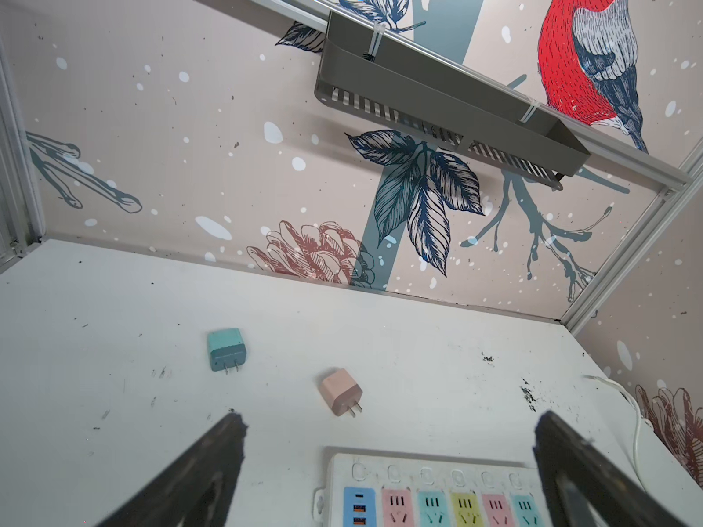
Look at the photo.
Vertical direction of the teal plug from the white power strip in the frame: up
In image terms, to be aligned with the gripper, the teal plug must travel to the right.
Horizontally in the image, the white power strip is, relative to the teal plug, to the right.
